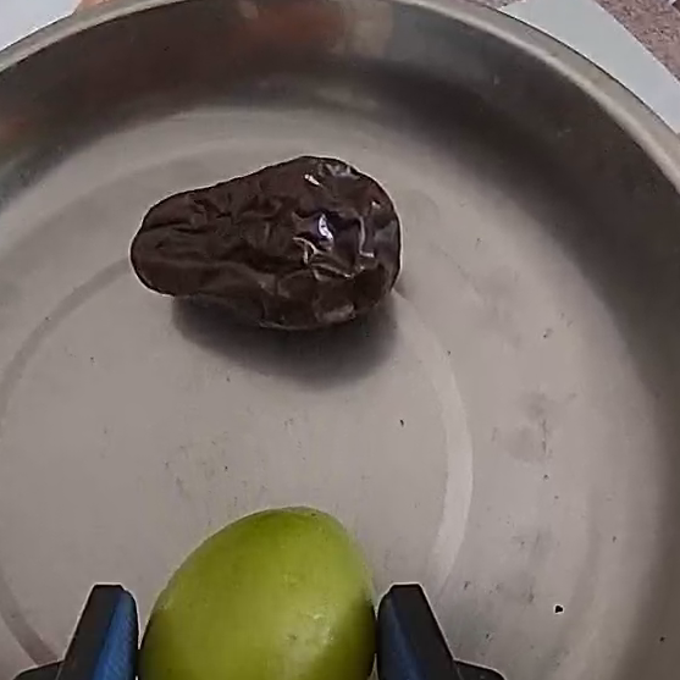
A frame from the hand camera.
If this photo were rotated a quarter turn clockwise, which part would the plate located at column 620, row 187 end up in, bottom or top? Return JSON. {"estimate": "bottom"}
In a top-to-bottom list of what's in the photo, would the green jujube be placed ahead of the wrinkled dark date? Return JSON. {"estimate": "no"}
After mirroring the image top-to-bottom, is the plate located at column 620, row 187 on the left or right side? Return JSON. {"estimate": "right"}
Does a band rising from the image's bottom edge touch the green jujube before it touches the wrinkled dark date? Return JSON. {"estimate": "yes"}
